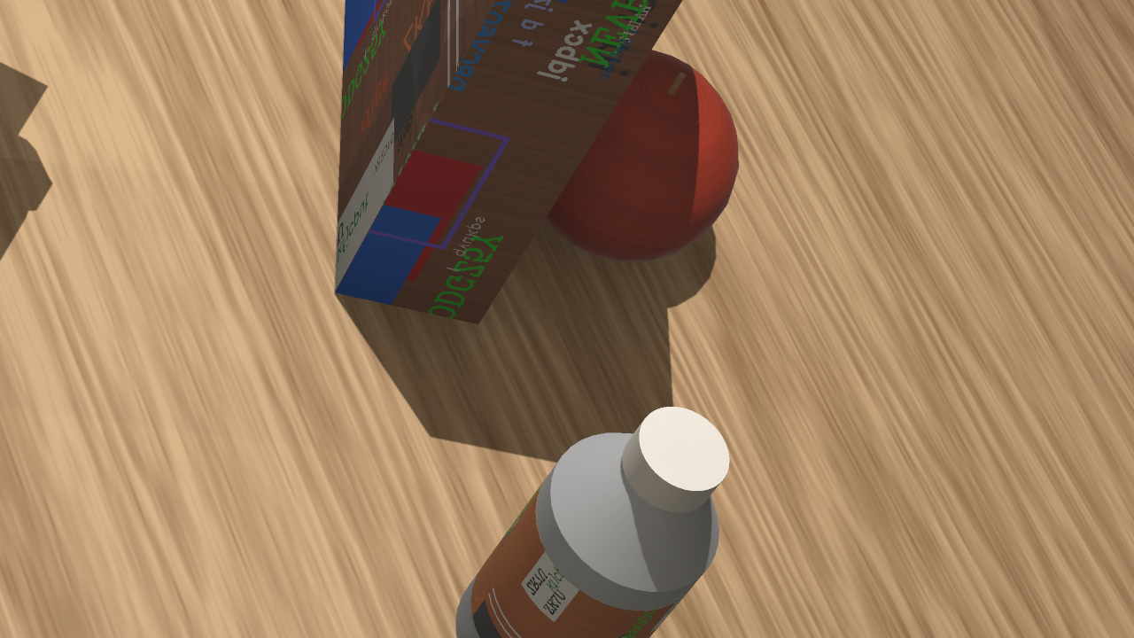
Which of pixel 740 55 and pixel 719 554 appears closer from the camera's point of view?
pixel 719 554

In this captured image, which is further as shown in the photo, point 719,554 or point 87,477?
point 719,554

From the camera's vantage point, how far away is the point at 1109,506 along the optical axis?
3.375ft

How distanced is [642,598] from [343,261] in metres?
0.193

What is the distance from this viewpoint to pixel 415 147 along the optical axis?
87.7 centimetres

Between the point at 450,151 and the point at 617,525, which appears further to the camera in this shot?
the point at 450,151

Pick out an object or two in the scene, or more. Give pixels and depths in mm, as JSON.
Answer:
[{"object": "bottle", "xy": [606, 537], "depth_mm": 805}]

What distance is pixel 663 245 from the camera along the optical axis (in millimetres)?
967

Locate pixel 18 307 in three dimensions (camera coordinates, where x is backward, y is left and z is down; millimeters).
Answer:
(-886, 184, -4)

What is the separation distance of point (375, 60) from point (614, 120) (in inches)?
3.54

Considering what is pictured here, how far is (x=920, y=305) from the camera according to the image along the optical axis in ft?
3.452

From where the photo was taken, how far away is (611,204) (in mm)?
950

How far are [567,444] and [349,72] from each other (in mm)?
167

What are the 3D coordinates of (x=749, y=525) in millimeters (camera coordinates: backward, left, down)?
(-953, -66, 75)

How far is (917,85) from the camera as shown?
1.128 meters

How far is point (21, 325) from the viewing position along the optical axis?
88.2 cm

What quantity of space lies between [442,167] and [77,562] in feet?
0.582

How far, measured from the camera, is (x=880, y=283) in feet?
3.446
